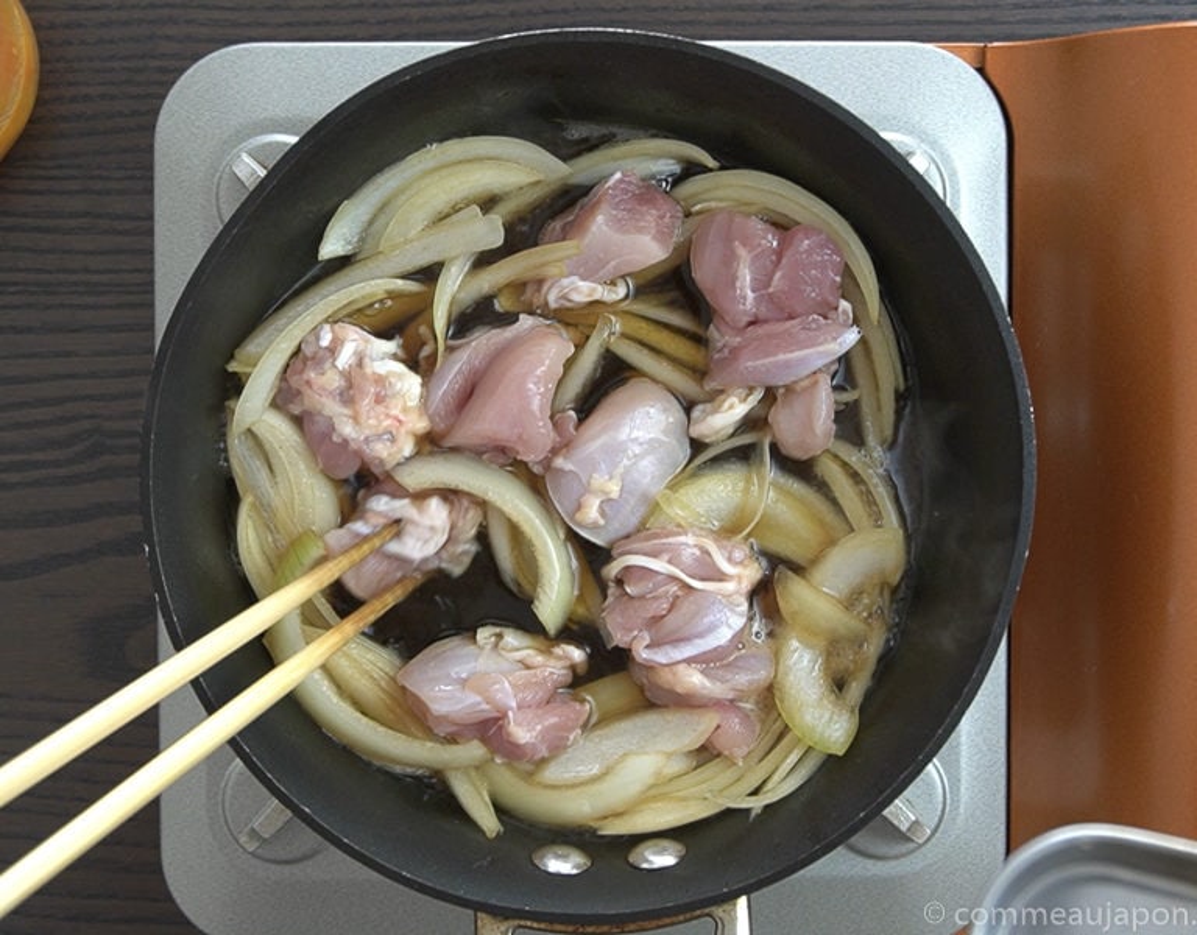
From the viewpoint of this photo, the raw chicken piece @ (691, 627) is 53.8 cm away.
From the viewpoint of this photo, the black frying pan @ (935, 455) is 56.6 cm away.
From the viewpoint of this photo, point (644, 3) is 59.4 cm away.
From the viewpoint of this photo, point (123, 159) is 60.4 cm away.
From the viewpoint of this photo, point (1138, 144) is 53.3 cm away.
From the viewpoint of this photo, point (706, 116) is 55.4 cm away.
